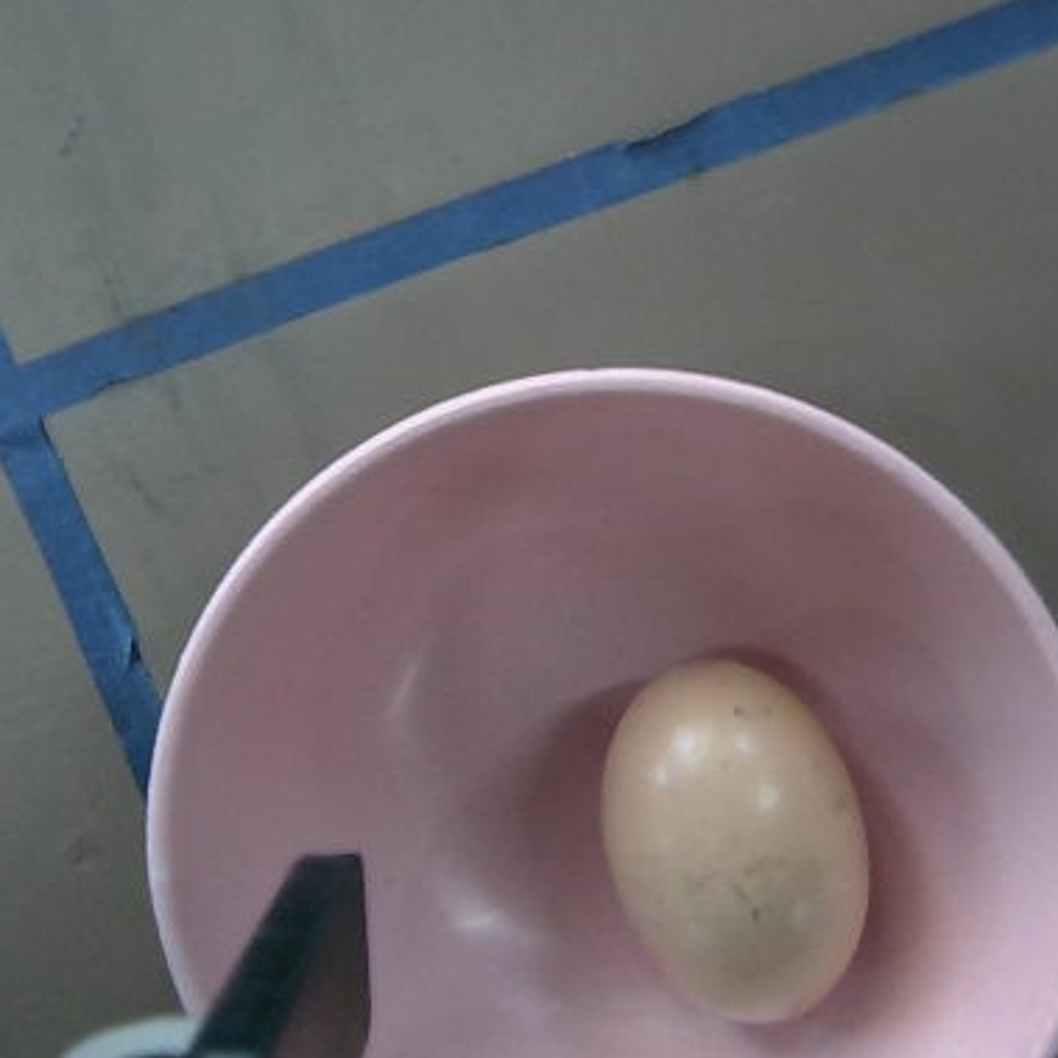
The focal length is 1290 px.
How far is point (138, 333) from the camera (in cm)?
23.2
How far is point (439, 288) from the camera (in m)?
0.23
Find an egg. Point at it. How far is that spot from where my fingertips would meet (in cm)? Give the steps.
Where the fingertips would meet: at (752, 881), depth ≈ 16.0 cm
Egg: at (735, 838), depth ≈ 19.9 cm
Forward = object depth - fingertip depth = 19.9 - 16.0 = 3.9 cm
Right of the fingertips ≈ 0.0 cm
Down from the fingertips ≈ 0.7 cm
Straight-line distance = √(forward² + right² + down²) = √(3.9² + 0.0² + 0.7²) = 4.0 cm
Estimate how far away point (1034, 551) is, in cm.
23.3
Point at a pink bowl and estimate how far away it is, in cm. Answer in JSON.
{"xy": [411, 665], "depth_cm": 22.7}
